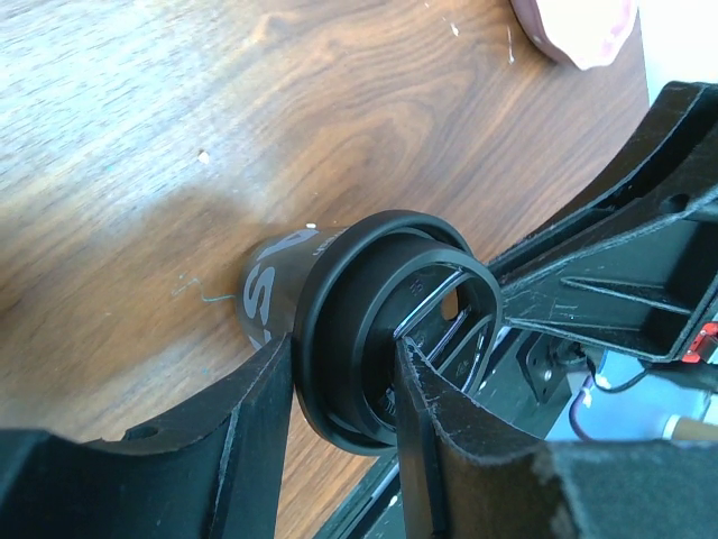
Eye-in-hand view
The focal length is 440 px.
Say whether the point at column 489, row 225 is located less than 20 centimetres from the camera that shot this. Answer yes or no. no
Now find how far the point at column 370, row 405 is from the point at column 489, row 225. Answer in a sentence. The straight-line distance between the point at column 489, row 225 and the point at column 370, row 405 is 23.3 centimetres.
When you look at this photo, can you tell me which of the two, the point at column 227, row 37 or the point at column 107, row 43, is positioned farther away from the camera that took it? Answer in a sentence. Checking the point at column 227, row 37 against the point at column 107, row 43, the farther from the camera turns out to be the point at column 227, row 37.
